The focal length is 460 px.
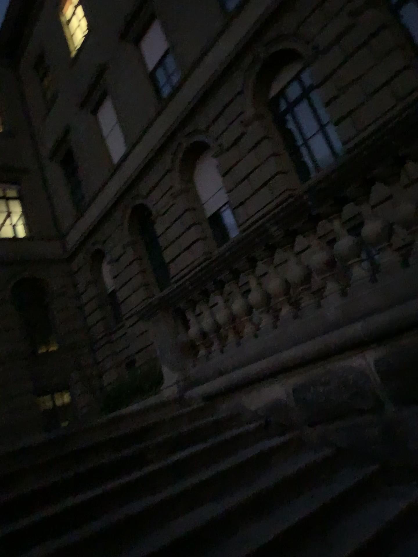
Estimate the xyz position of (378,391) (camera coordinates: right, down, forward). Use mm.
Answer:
(1156, 806, 3127)

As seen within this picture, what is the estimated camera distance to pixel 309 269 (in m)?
3.81

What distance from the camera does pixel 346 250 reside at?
350 cm

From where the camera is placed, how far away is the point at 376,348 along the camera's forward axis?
10.3 ft

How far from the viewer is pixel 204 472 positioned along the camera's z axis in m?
3.15

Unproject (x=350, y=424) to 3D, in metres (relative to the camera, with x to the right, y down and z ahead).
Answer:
(1.02, 1.09, 3.31)

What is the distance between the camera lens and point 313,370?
11.8 feet

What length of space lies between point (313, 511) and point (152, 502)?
97cm

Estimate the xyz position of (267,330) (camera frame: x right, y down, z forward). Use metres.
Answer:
(0.54, 0.52, 4.16)

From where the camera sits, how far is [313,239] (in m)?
3.72

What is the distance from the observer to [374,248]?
3.31 m

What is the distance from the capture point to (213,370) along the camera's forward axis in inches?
183

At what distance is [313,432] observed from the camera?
11.5 ft

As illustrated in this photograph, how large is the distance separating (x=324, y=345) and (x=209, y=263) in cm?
161
